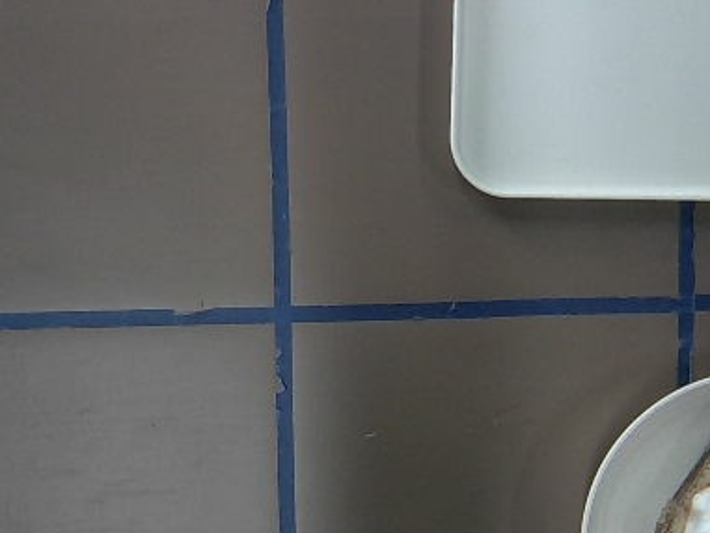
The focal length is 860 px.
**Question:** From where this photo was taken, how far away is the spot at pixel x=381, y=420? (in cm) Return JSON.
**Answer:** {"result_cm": 51.3}

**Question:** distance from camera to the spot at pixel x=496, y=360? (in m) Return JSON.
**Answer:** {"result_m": 0.517}

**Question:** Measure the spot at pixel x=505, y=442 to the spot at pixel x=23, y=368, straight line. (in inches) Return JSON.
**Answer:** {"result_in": 11.5}

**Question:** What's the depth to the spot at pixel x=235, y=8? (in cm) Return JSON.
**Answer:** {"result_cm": 51.1}

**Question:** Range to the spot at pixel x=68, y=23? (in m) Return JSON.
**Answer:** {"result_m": 0.505}

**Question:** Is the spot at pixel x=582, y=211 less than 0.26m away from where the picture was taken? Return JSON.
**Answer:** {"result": false}

